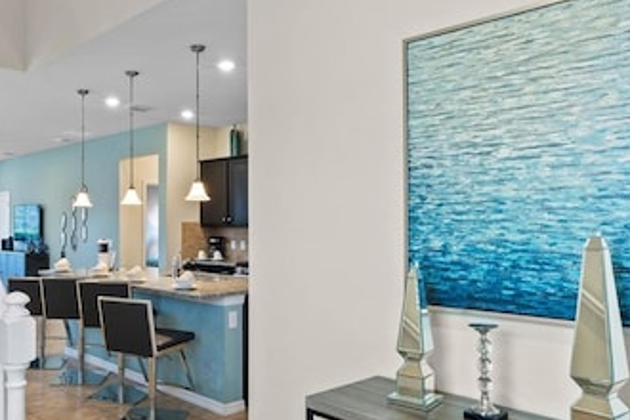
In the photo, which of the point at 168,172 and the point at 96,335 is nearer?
the point at 96,335

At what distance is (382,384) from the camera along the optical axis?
2.15 meters

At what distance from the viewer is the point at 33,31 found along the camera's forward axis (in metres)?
4.22

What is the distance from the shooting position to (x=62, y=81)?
4.64 meters

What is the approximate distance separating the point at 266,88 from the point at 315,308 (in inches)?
40.6

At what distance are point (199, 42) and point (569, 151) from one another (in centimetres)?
269

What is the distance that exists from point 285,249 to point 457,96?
0.99 meters

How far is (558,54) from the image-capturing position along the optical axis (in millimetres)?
1839

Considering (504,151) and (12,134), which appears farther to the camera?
(12,134)

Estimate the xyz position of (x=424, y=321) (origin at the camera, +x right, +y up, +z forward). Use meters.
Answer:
(0.35, -0.37, 1.97)

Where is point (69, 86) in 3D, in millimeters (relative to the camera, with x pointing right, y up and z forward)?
(-2198, 1102, 4842)

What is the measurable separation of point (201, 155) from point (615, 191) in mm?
6090

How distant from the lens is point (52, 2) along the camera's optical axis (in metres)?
3.97

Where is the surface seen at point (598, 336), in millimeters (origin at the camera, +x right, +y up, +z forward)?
(710, -327, 1597)

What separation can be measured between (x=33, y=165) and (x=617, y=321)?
9378mm

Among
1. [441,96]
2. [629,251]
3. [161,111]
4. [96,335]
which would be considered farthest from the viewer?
[161,111]

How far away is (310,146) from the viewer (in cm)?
249

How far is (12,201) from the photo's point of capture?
982 cm

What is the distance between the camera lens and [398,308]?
2.20 meters

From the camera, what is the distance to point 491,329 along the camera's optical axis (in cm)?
185

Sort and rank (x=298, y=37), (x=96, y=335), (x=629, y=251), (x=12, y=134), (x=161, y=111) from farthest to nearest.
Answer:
(x=12, y=134) → (x=161, y=111) → (x=96, y=335) → (x=298, y=37) → (x=629, y=251)

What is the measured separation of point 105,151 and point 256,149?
552 centimetres
